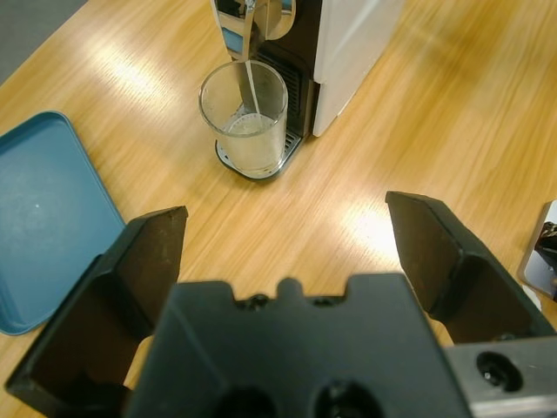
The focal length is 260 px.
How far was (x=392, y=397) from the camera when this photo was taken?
0.128 feet

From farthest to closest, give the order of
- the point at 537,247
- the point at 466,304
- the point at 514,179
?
the point at 514,179 > the point at 537,247 > the point at 466,304

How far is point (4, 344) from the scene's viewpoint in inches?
10.57

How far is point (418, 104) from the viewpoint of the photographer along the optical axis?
33.3cm

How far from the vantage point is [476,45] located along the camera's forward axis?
355 millimetres

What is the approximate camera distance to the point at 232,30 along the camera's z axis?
0.169m

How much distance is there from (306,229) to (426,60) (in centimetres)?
28.8

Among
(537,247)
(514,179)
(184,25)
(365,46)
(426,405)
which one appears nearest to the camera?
(426,405)

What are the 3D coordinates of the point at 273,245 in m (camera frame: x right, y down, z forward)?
(-0.012, 0.022, 0.294)

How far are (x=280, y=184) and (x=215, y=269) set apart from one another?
0.124 meters

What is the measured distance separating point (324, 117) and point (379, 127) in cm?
8.9

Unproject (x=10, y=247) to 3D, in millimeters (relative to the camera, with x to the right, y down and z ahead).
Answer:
(-318, 25, 292)

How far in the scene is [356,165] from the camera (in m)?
0.315

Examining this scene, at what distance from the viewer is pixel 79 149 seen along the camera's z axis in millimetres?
318

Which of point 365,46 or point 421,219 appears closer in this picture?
point 421,219

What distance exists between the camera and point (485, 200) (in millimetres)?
304

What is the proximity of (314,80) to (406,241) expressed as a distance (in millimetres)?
166

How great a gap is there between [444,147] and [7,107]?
580 millimetres

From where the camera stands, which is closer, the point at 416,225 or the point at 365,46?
the point at 416,225

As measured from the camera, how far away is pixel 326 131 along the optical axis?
32.5cm

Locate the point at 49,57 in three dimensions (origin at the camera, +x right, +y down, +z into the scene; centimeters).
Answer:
(-33.4, -23.9, 35.3)

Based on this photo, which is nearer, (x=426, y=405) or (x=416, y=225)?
(x=426, y=405)

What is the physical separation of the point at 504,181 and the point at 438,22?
0.250 meters
